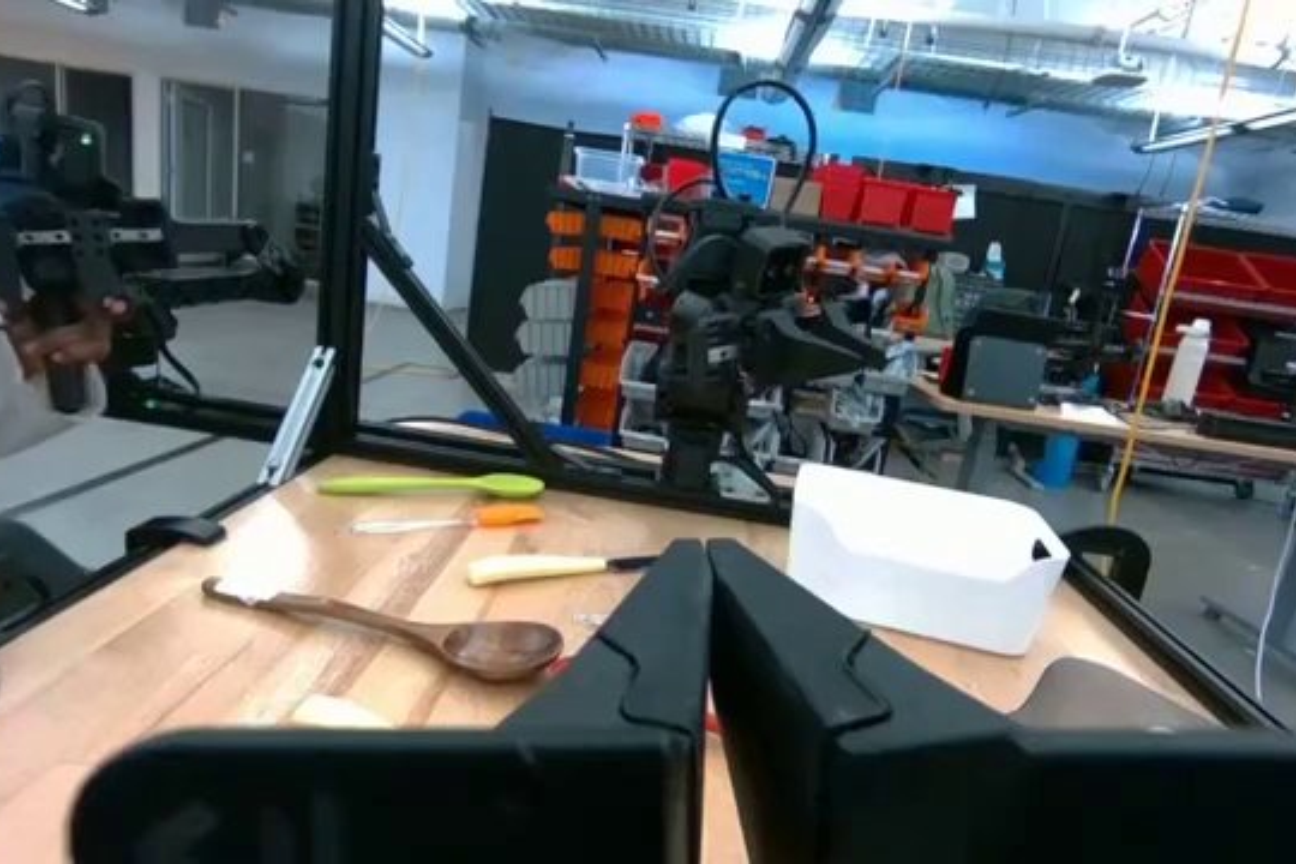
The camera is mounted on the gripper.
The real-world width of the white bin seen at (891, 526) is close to 17.5 cm.
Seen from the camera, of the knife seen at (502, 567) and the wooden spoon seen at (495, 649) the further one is the knife.
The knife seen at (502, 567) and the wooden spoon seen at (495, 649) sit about 12.9 cm from each other.
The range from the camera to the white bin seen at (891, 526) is 66.7 cm.
